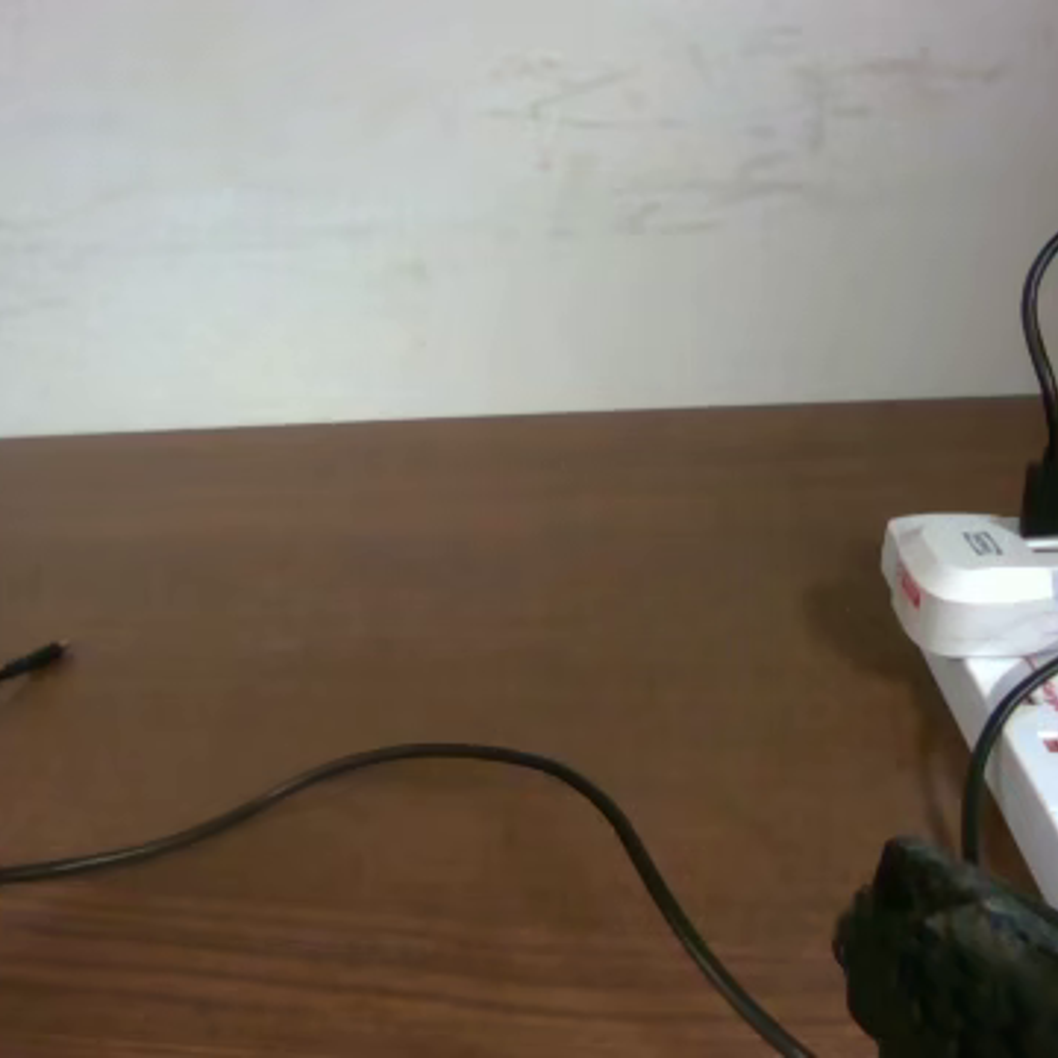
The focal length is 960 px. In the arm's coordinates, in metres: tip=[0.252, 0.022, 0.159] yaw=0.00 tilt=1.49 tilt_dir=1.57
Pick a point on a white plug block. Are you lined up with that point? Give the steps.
White plug block: pixel (1000, 574)
Where the gripper would land if lowered vertically: below the image
Gap right in the image ≈ 0.186 m
Gap up in the image ≈ 0.208 m
Image right, in the arm's axes = (cos(yaw), sin(yaw)) = (cos(0.00), sin(0.00)) = (1.000, 0.000)
Image up, in the arm's axes = (-sin(yaw), cos(yaw)) = (0.000, 1.000)
Move = gap right × image right + gap up × image up = 0.186 × (1.000, 0.000) + 0.208 × (0.000, 1.000) = (0.186, 0.208) m
New position = tip + move = (0.252, 0.022) + (0.186, 0.208) = (0.438, 0.230) m
Length of the move = √(0.186² + 0.208²) = 0.279 m
Lined up (within 0.02 m)? 0.279 ≥ 0.02, so no
